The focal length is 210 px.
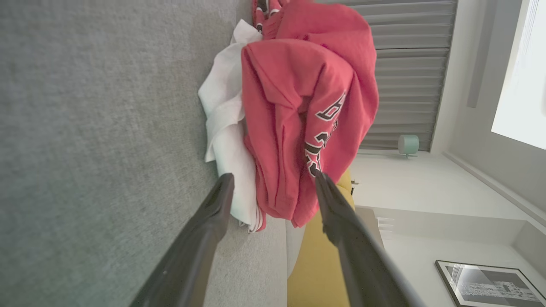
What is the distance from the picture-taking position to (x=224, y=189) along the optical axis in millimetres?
90

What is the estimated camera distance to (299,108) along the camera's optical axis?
13.3 cm

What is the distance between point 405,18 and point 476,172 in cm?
226.1

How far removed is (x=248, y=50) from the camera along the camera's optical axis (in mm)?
118

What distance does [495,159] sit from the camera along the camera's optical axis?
90.45 inches

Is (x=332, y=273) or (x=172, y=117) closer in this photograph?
(x=172, y=117)

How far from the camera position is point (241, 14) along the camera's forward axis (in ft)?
0.66

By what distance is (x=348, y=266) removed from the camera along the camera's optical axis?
0.220 ft

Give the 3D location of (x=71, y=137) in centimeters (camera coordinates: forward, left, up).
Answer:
(7.8, 7.8, 1.0)

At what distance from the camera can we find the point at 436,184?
7.541 ft

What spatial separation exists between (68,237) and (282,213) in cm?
12.8

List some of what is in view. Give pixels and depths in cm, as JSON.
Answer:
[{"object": "shirt", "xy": [299, 106], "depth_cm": 13.2}]

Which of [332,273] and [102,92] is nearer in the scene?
[102,92]

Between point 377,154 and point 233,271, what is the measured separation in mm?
3544

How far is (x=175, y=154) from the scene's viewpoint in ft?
0.42

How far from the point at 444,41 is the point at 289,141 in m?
3.94

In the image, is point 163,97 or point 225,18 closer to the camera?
point 163,97

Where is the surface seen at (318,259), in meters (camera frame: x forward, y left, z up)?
(0.988, -0.214, -0.461)
